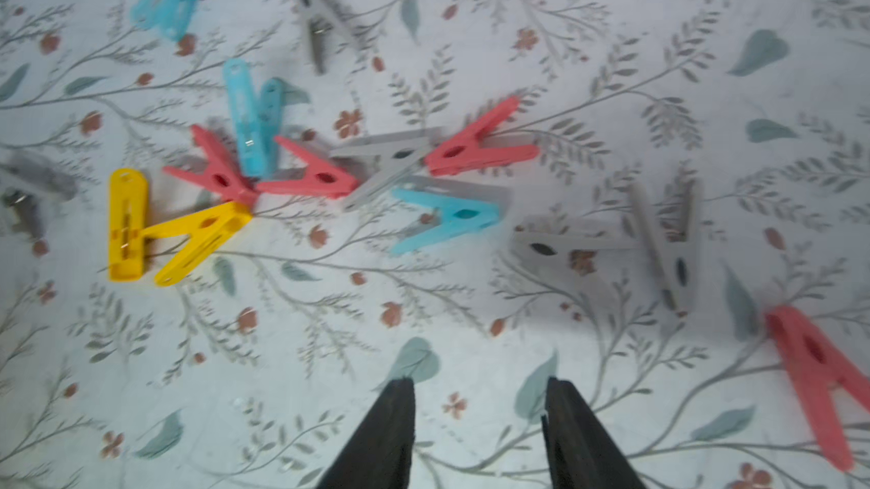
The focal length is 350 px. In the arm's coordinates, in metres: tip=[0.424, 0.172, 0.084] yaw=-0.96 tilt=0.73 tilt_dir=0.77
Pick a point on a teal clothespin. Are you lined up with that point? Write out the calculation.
Teal clothespin: at (166, 5)
Where the gripper would land if it went straight down: (499, 363)
Offset right in the picture ≈ -0.207 m
Offset up in the picture ≈ 0.191 m
Picture right, in the arm's axes = (cos(yaw), sin(yaw)) = (cos(-0.96), sin(-0.96)) = (0.574, -0.819)
Picture up, in the arm's axes = (-sin(yaw), cos(yaw)) = (0.819, 0.574)
Move = offset right × picture right + offset up × picture up = -0.207 × (0.574, -0.819) + 0.191 × (0.819, 0.574) = (0.038, 0.279) m
New position = tip + move = (0.424, 0.172) + (0.038, 0.279) = (0.462, 0.451) m
Length of the move = √(0.038² + 0.279²) = 0.282 m
Lined up (within 0.02 m)? 0.282 ≥ 0.02, so no
